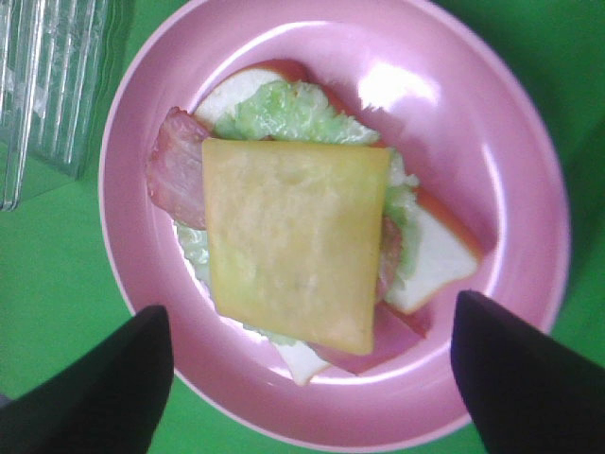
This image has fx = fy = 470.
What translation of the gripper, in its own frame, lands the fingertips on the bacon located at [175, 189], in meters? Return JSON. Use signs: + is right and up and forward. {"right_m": -0.058, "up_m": 0.002, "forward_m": 0.112}
